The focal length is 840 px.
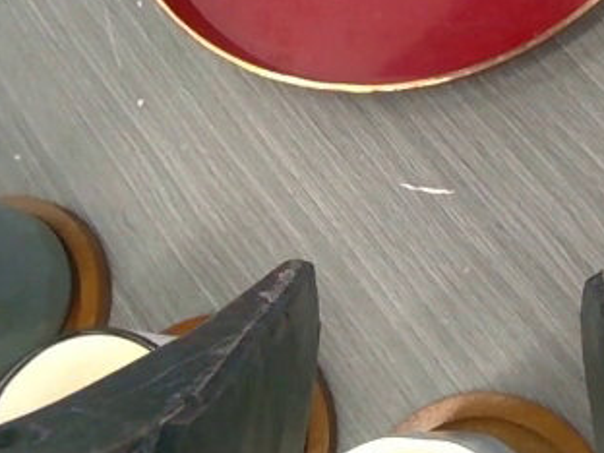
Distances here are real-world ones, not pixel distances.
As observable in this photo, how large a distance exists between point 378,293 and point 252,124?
10.7 centimetres

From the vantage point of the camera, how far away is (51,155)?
46.3cm

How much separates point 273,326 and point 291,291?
0.052 ft

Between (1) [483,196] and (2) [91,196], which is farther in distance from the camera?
(2) [91,196]

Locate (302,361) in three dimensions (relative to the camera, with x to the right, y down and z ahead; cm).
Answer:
(0.1, 2.2, 13.8)

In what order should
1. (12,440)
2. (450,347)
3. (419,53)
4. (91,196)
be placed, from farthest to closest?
1. (91,196)
2. (419,53)
3. (450,347)
4. (12,440)

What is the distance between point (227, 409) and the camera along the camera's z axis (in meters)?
0.095

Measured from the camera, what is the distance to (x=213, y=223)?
42.0 centimetres

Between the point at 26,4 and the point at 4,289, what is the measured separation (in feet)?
0.603

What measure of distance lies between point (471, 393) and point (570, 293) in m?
0.060

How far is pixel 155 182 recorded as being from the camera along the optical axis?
43.7 centimetres

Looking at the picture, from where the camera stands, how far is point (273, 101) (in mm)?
421

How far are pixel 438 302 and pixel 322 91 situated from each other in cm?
11.9

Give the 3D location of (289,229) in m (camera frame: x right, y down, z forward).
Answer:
(-0.004, 0.001, 0.405)

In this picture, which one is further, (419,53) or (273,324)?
(419,53)

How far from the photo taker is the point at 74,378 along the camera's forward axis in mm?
313

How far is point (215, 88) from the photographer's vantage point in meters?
0.435

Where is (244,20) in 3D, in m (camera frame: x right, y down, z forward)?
(-0.027, -0.104, 0.432)

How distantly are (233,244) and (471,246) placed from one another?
4.55 inches

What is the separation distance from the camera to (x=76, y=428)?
0.083 m

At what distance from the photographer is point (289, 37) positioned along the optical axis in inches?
16.55

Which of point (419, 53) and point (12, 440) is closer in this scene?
point (12, 440)

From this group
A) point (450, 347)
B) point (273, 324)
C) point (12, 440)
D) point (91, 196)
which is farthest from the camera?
point (91, 196)
